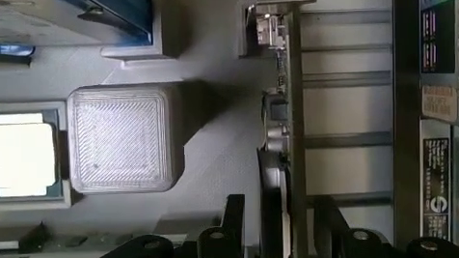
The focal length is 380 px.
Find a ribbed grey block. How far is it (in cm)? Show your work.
Position in the image: (123, 138)
Edges: (128, 84), (132, 192)
Apparent span = sqrt((132 - 128)^2 + (192 - 84)^2) = 108 px
Physical span: about 2.8 cm
Depth = focal length * physical span / apparent span = 380 * 2.8 / 108 = 9.9 cm
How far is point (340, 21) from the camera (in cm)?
24.3
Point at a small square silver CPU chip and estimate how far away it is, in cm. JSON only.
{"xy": [19, 157], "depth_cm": 22.3}
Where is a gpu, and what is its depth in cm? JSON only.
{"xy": [292, 132], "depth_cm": 16.1}
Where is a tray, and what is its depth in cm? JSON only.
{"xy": [204, 132], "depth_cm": 24.0}
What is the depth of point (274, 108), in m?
0.168
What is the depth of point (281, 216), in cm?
16.4
